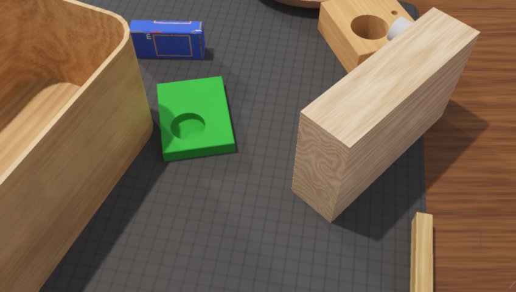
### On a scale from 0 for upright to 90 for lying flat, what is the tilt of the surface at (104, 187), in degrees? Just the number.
0

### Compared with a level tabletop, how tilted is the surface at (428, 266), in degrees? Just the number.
0

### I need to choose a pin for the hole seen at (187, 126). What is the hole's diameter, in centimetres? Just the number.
2.6

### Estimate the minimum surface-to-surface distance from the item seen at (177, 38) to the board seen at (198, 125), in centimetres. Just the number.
3.1

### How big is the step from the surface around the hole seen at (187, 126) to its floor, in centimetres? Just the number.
0.7

